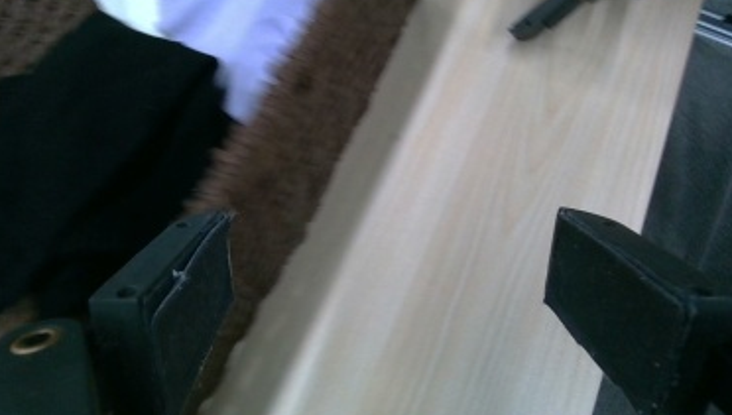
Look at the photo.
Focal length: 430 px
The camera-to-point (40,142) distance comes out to 8.1 inches.
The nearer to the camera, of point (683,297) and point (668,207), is point (683,297).
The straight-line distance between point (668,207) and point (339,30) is 13.6 inches.
